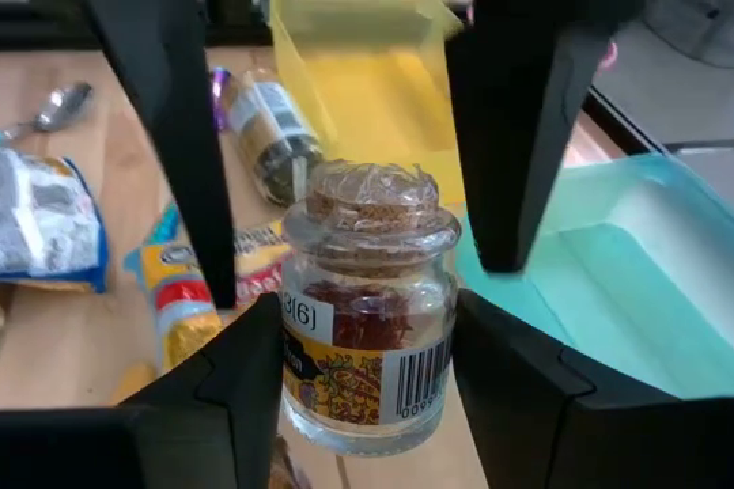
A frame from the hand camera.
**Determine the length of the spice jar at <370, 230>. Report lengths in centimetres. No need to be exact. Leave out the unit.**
6

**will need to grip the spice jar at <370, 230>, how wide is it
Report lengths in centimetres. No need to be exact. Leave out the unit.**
4

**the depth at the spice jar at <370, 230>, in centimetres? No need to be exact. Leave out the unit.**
9

